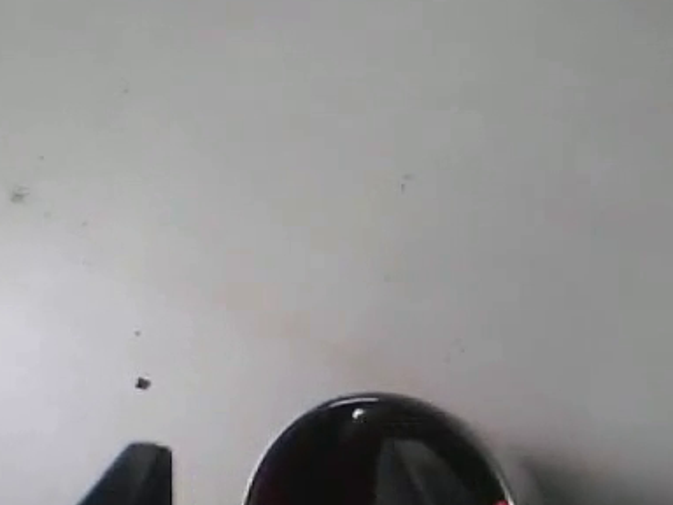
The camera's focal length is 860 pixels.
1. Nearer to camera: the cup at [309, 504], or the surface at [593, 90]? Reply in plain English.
The cup at [309, 504] sits closer.
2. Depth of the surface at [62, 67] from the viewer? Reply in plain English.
Around 386 millimetres.
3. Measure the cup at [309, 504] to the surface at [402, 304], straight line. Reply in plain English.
That's roughly 91 millimetres.
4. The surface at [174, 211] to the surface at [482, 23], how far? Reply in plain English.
137 millimetres or so.
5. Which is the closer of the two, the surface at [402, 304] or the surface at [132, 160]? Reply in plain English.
The surface at [402, 304], it seems.
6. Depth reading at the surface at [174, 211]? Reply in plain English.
About 339 millimetres from the camera.
